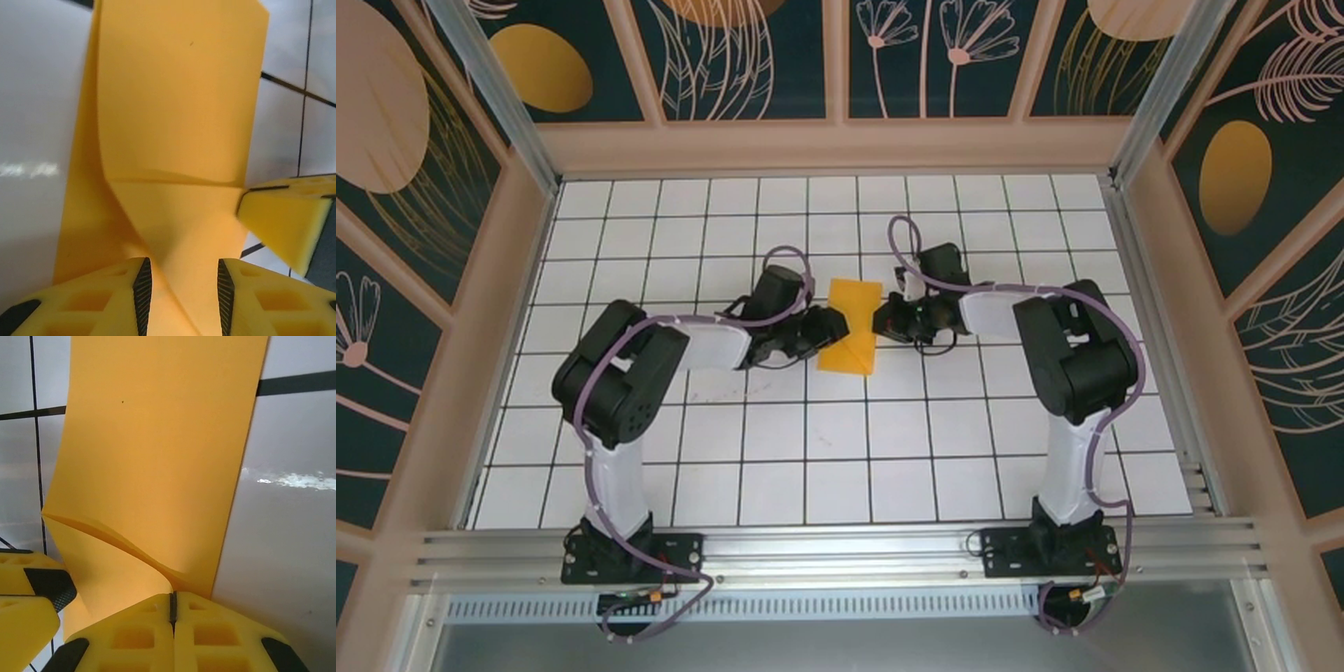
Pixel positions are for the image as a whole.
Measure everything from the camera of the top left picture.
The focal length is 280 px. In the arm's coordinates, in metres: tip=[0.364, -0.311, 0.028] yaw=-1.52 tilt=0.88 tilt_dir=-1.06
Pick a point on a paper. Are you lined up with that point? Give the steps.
Paper: at (182, 104)
Going straight down, the gripper lands at: (152, 256)
Offset right in the picture ≈ 0.017 m
Offset up in the picture ≈ 0.058 m
Picture right, in the arm's axes = (cos(yaw), sin(yaw)) = (cos(-1.52), sin(-1.52)) = (0.051, -0.999)
Picture up, in the arm's axes = (-sin(yaw), cos(yaw)) = (0.999, 0.051)
Move = offset right × picture right + offset up × picture up = 0.017 × (0.051, -0.999) + 0.058 × (0.999, 0.051) = (0.059, -0.014) m
Goal = tip + move = (0.364, -0.311) + (0.059, -0.014) = (0.423, -0.325) m
Length of the move = √(0.059² + (-0.014)²) = 0.061 m
Lined up (within 0.02 m)? 0.061 ≥ 0.02, so no
